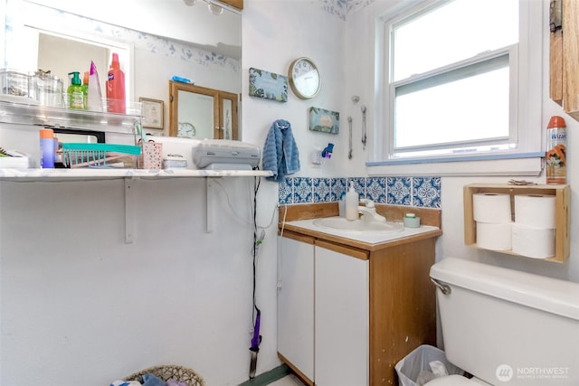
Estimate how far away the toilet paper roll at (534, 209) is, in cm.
92.8
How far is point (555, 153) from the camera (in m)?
0.984
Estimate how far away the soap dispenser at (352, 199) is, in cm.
155.4
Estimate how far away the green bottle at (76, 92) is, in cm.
93.8
